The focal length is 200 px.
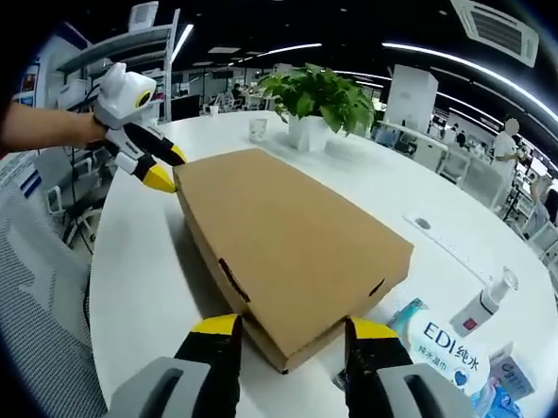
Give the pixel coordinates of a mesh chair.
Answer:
(28,294)

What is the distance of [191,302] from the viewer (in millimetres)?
191

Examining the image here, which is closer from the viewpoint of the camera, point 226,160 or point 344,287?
point 344,287

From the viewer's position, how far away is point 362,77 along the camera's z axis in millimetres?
4807

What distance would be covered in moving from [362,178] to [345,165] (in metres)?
0.09

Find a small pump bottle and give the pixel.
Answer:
[481, 309]

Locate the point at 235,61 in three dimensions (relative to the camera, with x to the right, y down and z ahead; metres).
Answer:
(-1.569, -5.074, 5.365)

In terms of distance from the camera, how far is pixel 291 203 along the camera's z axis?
176 millimetres

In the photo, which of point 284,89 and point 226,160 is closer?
point 226,160

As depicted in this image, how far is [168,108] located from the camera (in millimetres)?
1625

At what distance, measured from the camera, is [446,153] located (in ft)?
6.83

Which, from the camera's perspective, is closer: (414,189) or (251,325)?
(251,325)

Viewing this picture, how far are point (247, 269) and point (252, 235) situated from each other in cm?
3.1

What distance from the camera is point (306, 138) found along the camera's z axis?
24.95 inches

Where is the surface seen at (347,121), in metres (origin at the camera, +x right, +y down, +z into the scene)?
(0.217, -0.289, 0.577)

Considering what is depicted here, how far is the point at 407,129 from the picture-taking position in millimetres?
2842

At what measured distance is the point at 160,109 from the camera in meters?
1.81

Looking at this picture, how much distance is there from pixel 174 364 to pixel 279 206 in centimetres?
14.2

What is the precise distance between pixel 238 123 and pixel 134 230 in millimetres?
939
